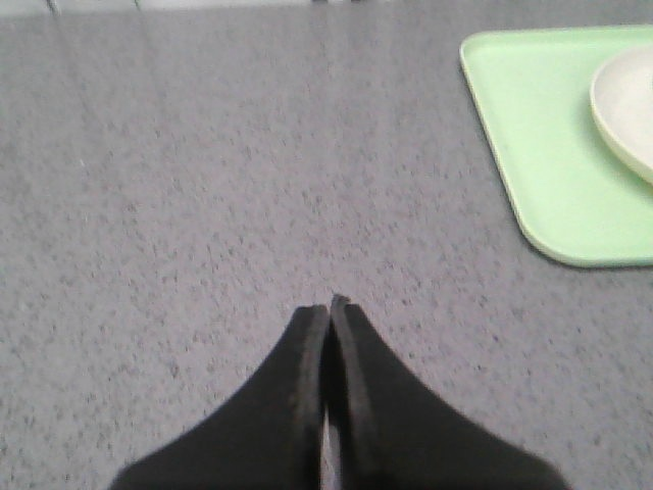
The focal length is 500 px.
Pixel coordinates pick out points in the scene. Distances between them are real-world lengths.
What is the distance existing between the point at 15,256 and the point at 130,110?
167 millimetres

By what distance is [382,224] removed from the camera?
1.113 feet

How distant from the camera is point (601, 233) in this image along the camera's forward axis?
325 mm

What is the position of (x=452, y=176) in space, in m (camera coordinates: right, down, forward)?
(0.093, -0.034, 0.370)

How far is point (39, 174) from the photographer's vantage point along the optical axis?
1.272ft

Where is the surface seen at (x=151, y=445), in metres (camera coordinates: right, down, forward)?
(-0.085, 0.108, 0.244)

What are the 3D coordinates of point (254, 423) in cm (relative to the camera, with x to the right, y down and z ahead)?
(-1.0, 2.6, 6.6)

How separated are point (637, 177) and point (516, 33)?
198mm

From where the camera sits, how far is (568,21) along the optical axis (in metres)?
0.527

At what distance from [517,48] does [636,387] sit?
340 mm

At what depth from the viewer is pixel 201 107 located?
442 mm

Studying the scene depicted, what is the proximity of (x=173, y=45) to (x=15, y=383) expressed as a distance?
1.203ft

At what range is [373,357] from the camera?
3.46 inches

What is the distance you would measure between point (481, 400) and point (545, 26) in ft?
1.396

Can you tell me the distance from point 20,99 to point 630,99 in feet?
1.752

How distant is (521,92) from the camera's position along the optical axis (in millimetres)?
438

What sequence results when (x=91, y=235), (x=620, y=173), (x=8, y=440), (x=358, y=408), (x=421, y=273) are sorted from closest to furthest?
(x=358, y=408) → (x=8, y=440) → (x=421, y=273) → (x=91, y=235) → (x=620, y=173)

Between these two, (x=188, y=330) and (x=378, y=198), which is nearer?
(x=188, y=330)

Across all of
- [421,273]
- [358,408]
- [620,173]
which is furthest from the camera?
[620,173]

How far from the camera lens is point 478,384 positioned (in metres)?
0.260

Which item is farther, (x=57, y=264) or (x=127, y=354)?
(x=57, y=264)

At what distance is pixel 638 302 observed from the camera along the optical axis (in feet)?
0.956

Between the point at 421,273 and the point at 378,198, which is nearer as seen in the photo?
the point at 421,273
